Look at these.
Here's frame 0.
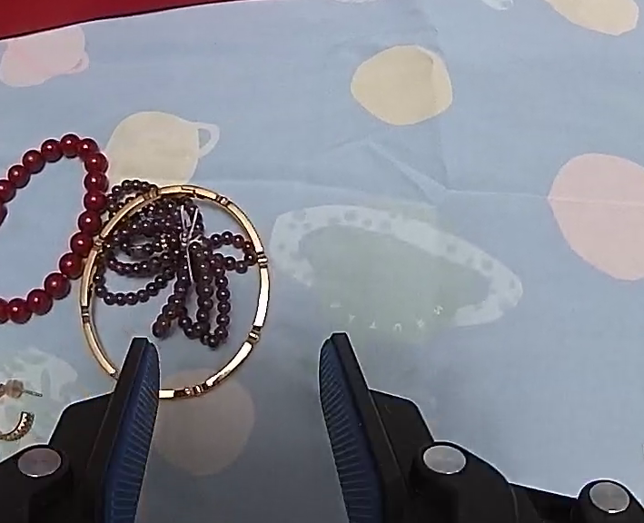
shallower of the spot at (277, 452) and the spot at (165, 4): spot at (277, 452)
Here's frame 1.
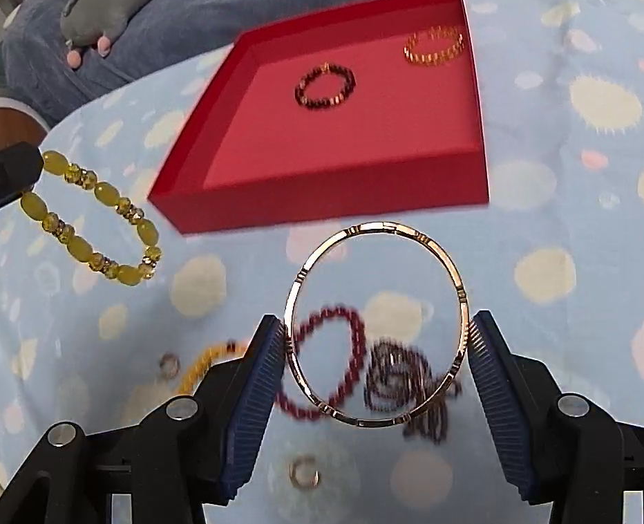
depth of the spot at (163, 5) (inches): 39.6
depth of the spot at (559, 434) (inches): 2.6
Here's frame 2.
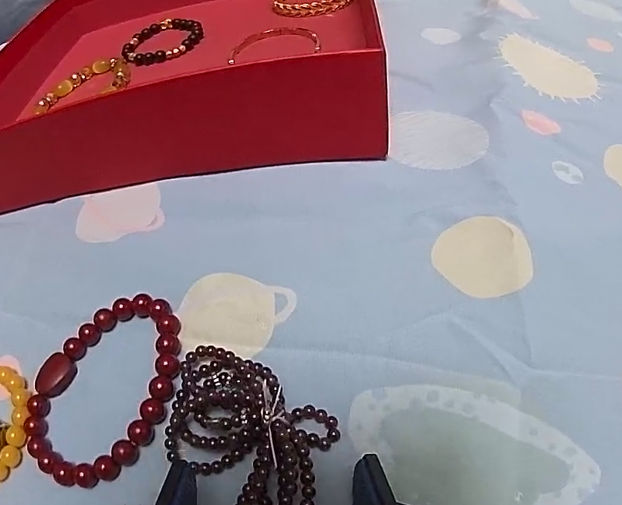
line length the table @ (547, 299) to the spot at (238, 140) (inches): 5.1
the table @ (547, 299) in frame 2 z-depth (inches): 5.7
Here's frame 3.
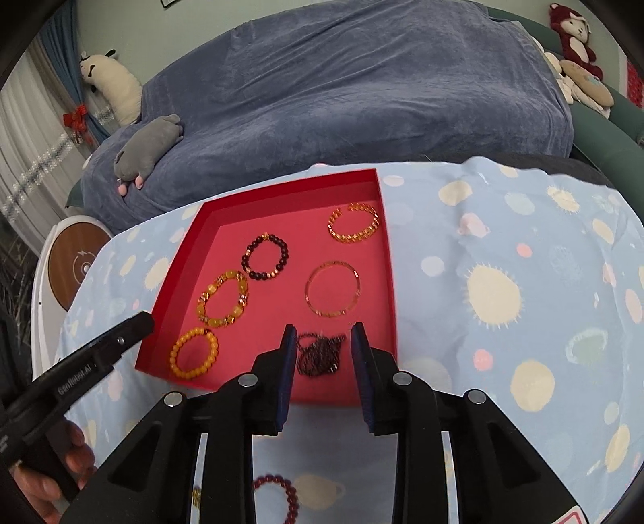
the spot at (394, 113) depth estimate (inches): 25.4
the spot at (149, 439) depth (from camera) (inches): 1.8
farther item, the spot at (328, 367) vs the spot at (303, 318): spot at (303, 318)
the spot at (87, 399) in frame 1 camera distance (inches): 11.4
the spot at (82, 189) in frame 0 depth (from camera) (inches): 6.9
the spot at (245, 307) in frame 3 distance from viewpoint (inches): 10.1
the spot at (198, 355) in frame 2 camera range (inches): 5.7
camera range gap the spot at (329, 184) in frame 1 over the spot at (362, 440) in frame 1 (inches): 2.0
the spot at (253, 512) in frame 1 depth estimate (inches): 8.0
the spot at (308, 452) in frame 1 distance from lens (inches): 8.4
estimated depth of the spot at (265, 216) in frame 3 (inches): 13.3
